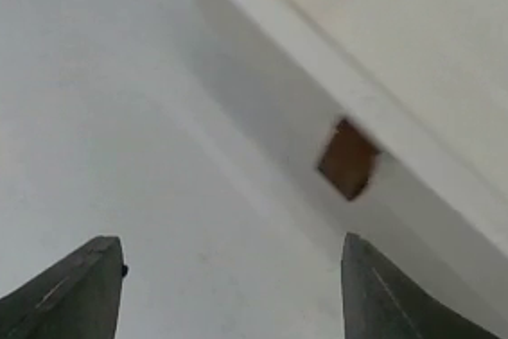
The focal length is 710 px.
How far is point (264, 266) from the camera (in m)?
0.380
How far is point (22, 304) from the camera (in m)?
0.104
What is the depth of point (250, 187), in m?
0.396
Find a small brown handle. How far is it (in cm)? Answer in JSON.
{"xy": [350, 156], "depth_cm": 26.6}
